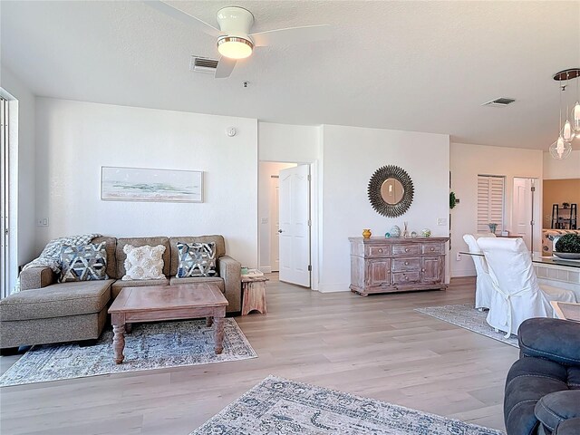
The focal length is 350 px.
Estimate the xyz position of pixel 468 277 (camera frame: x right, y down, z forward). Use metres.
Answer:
(3.64, 1.23, 7.21)

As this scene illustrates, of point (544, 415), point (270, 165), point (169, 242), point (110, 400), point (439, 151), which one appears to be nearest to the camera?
point (544, 415)

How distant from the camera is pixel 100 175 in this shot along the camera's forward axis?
476 centimetres

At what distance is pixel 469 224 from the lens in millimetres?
7332

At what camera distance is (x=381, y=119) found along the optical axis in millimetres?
5449

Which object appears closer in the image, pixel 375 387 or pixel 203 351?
pixel 375 387

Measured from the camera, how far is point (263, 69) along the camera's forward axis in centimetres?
355

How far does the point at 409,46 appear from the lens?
3055 millimetres

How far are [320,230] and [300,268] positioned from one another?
32.4 inches

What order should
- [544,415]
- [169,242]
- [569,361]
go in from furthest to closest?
[169,242], [569,361], [544,415]

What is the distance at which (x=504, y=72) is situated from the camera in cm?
358

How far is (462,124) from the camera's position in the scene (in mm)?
5719

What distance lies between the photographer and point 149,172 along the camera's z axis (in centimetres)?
495

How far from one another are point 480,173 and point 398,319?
469cm

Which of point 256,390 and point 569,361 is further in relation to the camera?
point 256,390

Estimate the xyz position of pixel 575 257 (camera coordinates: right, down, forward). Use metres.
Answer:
(3.05, 0.43, 3.77)

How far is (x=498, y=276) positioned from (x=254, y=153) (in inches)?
143

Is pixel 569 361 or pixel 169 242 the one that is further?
pixel 169 242

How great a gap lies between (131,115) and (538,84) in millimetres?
5052

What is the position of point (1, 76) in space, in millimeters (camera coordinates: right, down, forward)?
(-2904, -1418, 3549)

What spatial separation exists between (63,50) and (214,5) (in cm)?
165

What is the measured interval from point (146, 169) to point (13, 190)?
4.97 feet

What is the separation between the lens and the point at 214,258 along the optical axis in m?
4.57
